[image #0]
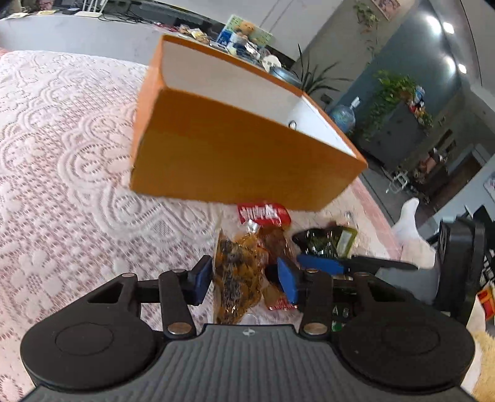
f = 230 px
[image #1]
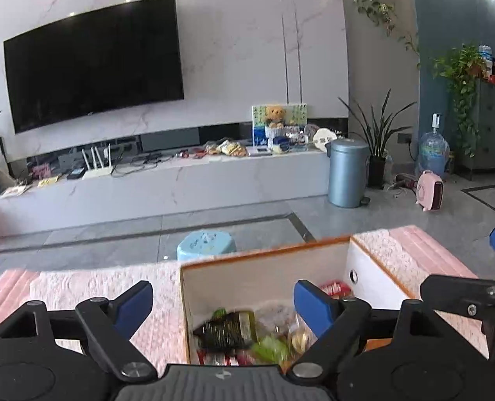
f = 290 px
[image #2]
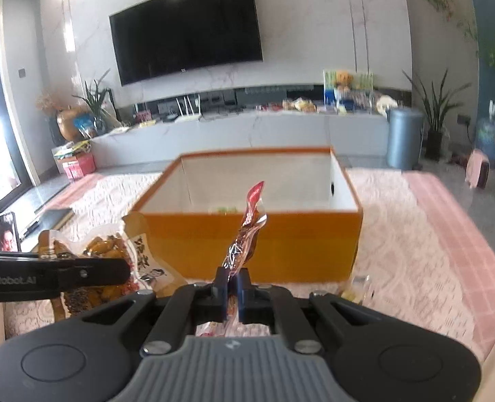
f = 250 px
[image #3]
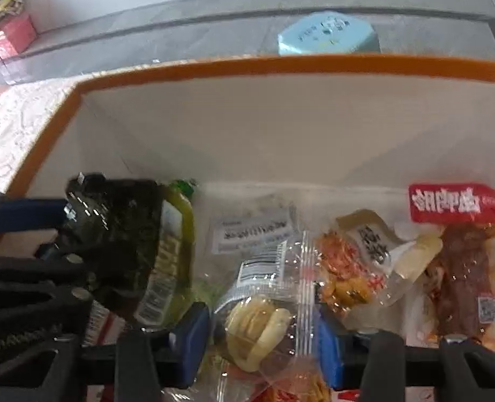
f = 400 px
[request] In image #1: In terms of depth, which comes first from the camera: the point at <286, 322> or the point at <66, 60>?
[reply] The point at <286, 322>
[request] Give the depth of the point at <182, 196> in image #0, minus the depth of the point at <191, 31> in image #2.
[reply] -1.276 meters
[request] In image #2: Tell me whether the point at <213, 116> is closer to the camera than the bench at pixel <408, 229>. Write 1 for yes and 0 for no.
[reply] 0
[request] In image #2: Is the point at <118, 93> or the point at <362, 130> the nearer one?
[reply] The point at <362, 130>
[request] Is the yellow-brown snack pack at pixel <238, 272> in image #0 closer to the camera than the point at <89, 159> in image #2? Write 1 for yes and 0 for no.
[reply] 1
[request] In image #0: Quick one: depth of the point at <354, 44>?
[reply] 1.649 meters
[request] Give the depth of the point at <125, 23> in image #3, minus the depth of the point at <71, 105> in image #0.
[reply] 1.318 meters
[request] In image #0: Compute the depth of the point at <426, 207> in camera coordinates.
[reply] 3.862 meters
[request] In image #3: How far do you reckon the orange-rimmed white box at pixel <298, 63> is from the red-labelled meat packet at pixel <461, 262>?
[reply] 0.140 meters
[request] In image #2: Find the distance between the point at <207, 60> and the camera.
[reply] 1.619 meters
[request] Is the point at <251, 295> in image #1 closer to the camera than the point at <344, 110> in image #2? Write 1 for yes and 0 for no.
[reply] 1
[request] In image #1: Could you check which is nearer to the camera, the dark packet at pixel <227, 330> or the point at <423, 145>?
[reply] The dark packet at pixel <227, 330>
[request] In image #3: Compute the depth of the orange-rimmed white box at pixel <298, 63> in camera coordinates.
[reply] 0.199 meters
